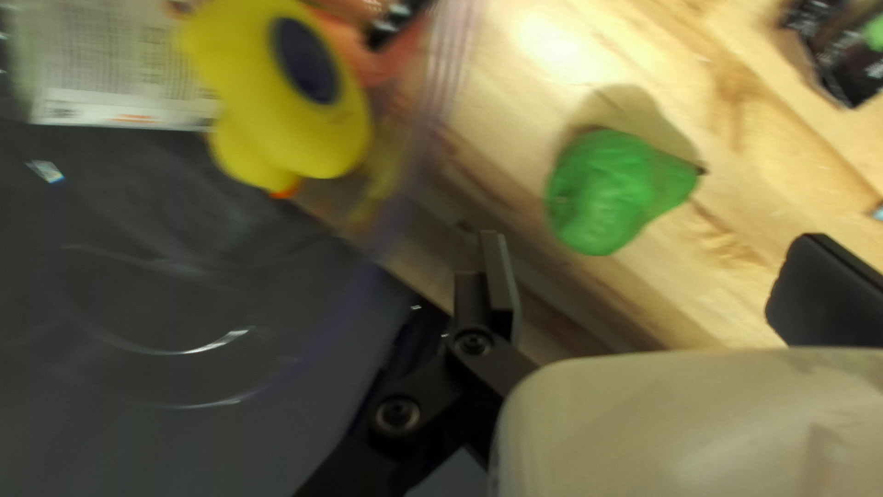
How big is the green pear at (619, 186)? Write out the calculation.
Real size ≈ 7.1 cm
Edges: (586, 254), (642, 139)
Size in the image = √((642 − 586)² + (254 − 139)²) = 128 px
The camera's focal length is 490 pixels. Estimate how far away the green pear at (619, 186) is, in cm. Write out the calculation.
Depth = focal length × real size / size in the image = 490 × 7.1 / 128 = 27.2 cm
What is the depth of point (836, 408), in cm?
6.9
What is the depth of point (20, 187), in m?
0.335
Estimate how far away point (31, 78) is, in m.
0.193
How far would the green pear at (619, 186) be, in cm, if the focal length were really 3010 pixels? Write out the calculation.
Depth = focal length × real size / size in the image = 3010 × 7.1 / 128 = 167.0 cm
